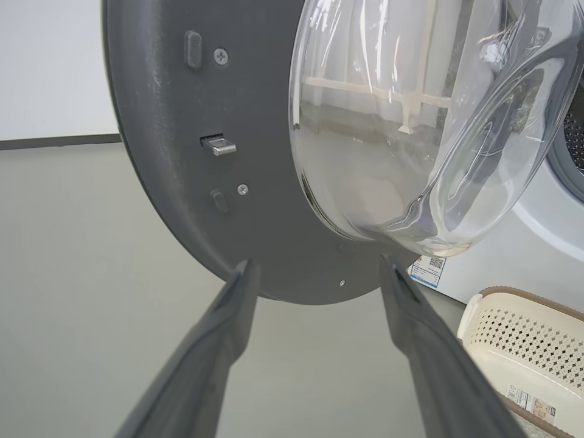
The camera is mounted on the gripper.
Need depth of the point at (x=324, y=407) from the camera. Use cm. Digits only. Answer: 48
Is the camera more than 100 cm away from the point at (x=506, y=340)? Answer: no
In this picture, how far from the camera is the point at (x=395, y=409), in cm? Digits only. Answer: 46
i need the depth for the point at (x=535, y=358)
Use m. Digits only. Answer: 0.48
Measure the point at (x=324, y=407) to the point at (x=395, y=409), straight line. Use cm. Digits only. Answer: 12
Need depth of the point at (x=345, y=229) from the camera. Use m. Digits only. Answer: 0.23
